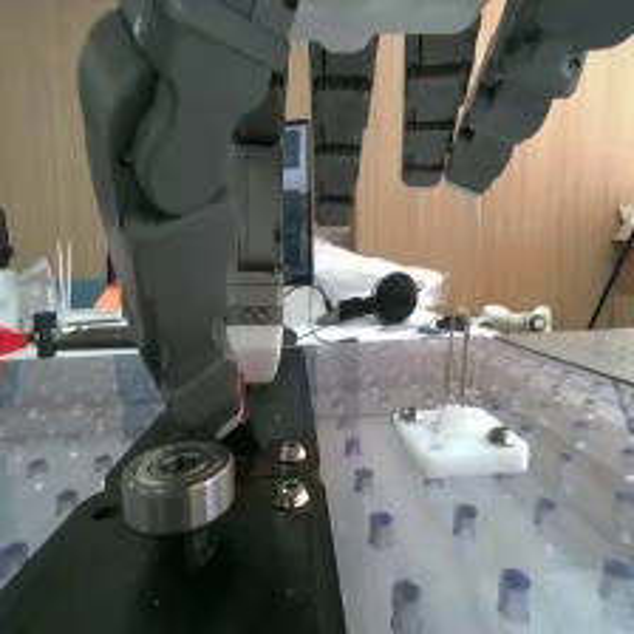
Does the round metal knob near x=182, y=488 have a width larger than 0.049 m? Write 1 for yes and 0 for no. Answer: 0
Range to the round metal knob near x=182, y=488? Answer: 7.8 cm.
